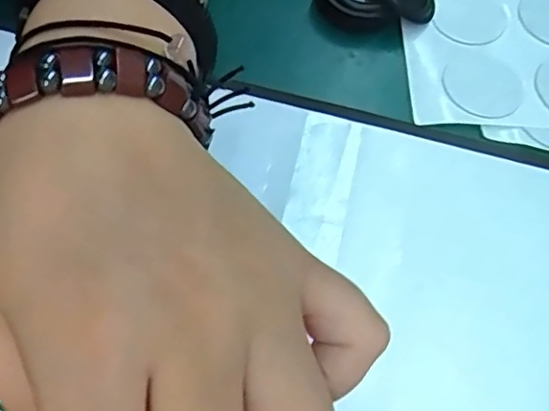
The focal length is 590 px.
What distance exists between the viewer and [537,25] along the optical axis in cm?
28.3

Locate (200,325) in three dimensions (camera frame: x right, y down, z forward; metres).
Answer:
(-0.014, 0.023, 0.112)

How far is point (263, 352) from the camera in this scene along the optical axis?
0.390ft

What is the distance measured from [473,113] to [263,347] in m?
0.182

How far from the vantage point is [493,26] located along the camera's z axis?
11.22 inches

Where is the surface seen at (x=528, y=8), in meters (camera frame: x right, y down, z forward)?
(0.119, -0.094, 0.291)

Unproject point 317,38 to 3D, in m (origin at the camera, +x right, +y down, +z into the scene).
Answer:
(0.020, -0.079, 0.280)

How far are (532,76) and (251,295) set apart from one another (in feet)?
0.671

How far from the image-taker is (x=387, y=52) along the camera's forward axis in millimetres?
277

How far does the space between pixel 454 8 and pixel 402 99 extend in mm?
59

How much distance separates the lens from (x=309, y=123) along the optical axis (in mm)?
259

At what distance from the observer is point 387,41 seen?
0.911 ft

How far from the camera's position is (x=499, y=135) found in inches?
10.39

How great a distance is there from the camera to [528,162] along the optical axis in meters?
0.259

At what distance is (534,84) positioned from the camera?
0.885ft

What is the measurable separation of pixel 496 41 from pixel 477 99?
3.6 cm

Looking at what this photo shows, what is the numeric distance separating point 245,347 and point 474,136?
18.1cm
